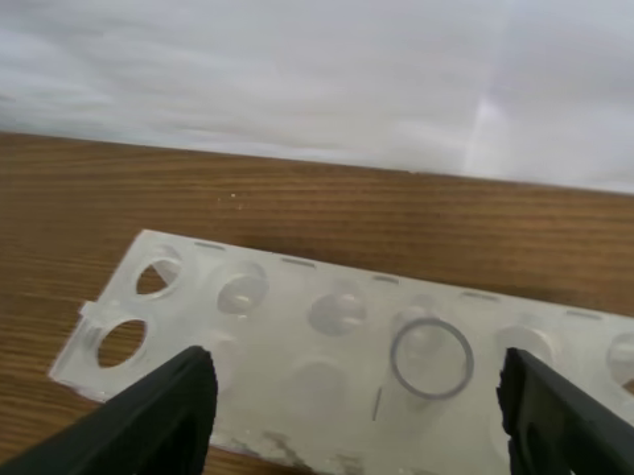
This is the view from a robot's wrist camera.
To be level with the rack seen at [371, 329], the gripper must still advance 3.1 centimeters.
